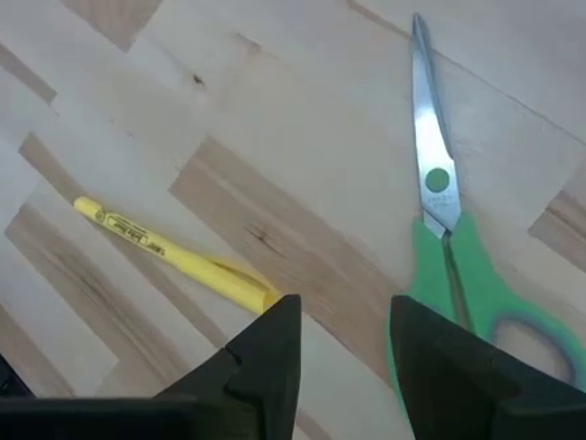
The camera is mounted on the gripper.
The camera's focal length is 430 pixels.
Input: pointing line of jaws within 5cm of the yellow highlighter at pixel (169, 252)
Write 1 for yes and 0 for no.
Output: 0
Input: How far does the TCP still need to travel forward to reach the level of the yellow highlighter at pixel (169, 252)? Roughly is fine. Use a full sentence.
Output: Only counting the approach direction, the yellow highlighter at pixel (169, 252) is forward of the fingertip plane by 10cm.
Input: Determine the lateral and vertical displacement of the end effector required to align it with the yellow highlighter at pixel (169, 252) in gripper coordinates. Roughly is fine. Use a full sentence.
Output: Aligning the claw with the yellow highlighter at pixel (169, 252) in the gripper frame takes 8cm left and 3cm down.
